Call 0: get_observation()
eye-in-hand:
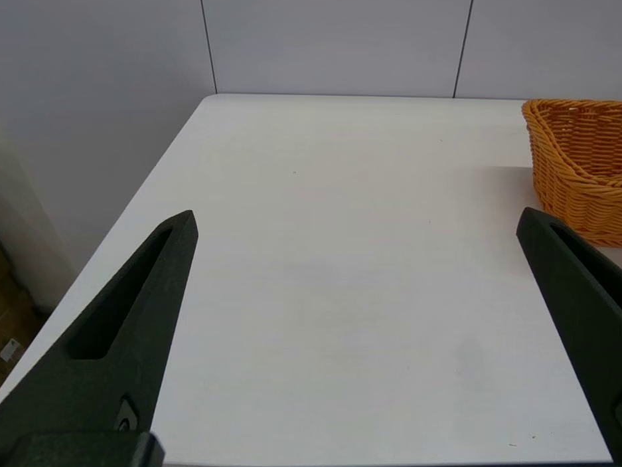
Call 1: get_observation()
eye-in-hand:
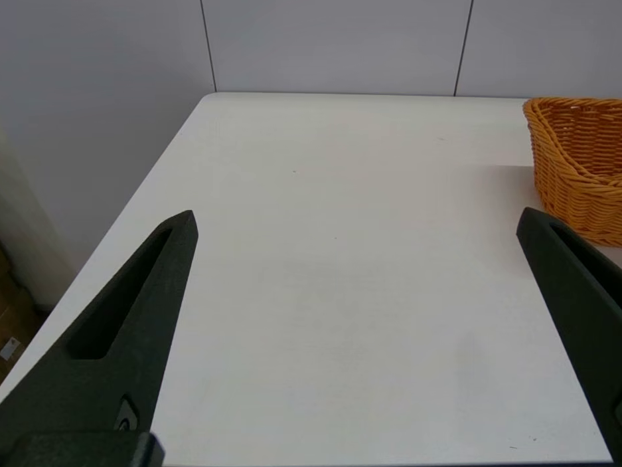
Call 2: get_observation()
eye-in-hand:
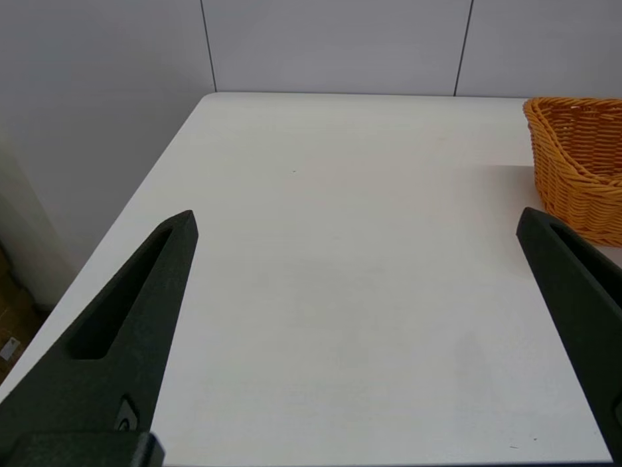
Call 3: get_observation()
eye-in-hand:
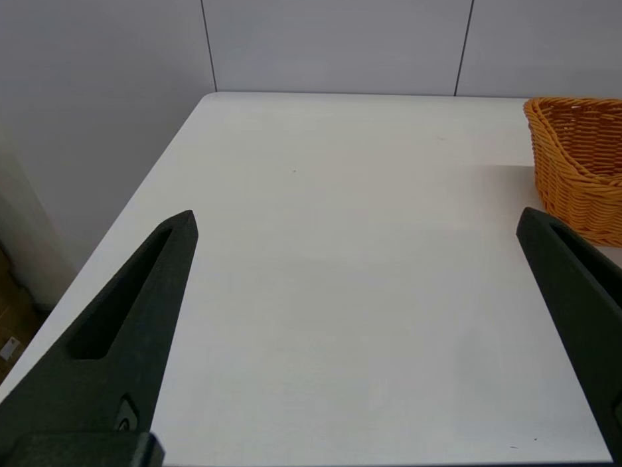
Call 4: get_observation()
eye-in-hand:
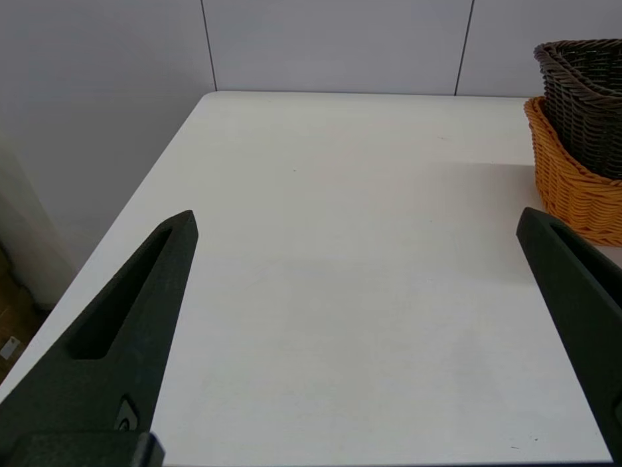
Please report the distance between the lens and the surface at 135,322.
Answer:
Around 8.1 centimetres.
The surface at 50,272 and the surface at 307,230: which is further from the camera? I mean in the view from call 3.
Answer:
The surface at 50,272.
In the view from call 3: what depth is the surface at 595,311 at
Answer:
Around 8.5 centimetres.
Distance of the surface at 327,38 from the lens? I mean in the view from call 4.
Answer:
Around 65.8 centimetres.
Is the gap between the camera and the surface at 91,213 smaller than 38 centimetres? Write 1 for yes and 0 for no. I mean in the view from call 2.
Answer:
0
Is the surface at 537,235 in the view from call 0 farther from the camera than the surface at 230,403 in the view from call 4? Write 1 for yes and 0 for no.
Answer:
0
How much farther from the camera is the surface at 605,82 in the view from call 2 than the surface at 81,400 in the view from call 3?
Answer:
59.9 centimetres.
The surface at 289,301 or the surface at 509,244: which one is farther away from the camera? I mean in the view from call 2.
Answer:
The surface at 509,244.
